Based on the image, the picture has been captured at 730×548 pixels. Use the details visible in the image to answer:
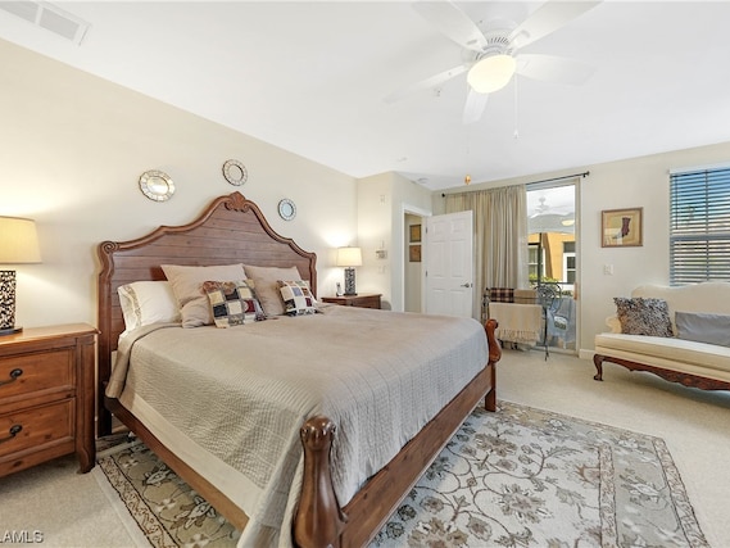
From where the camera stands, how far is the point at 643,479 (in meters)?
1.72

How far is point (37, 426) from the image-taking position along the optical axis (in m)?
1.66

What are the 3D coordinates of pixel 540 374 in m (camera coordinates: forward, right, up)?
(3.45, 1.95, -1.11)

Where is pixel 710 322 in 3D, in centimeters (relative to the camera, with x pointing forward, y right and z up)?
(293, 327, -46)

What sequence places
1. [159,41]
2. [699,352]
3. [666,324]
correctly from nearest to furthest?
[159,41]
[699,352]
[666,324]

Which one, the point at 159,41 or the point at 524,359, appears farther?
the point at 524,359

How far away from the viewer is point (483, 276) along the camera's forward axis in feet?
15.8

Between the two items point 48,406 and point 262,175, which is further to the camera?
point 262,175

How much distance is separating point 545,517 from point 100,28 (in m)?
3.54

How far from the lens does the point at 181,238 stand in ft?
8.83

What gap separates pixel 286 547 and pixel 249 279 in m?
2.21

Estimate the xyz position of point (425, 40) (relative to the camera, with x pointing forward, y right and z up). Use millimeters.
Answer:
(1877, 363, 1403)

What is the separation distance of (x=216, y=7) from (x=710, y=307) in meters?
4.77

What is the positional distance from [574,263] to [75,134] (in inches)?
216

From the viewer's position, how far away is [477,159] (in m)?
3.88

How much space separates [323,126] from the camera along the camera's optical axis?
3.02 meters

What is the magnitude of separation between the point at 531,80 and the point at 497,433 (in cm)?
256

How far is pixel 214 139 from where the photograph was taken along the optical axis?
9.67ft

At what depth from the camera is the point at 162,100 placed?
260 centimetres

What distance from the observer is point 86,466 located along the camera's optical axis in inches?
70.5

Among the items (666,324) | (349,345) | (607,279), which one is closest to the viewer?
(349,345)

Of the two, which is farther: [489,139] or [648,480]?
[489,139]

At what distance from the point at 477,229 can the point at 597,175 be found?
5.26ft
